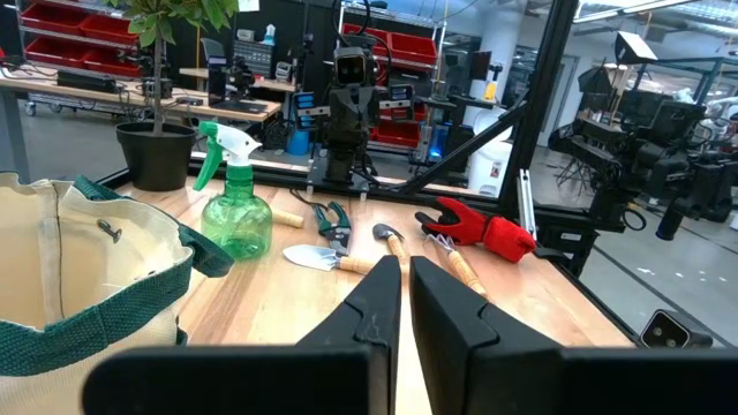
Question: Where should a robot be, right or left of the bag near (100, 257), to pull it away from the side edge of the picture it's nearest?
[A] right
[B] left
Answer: A

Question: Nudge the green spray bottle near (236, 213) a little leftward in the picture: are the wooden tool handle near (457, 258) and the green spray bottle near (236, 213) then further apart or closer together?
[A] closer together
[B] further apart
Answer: B

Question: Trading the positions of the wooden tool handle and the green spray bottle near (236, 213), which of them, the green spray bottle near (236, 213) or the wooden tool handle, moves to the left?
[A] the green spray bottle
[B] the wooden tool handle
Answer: B

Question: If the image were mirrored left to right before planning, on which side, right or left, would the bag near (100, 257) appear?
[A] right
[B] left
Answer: A

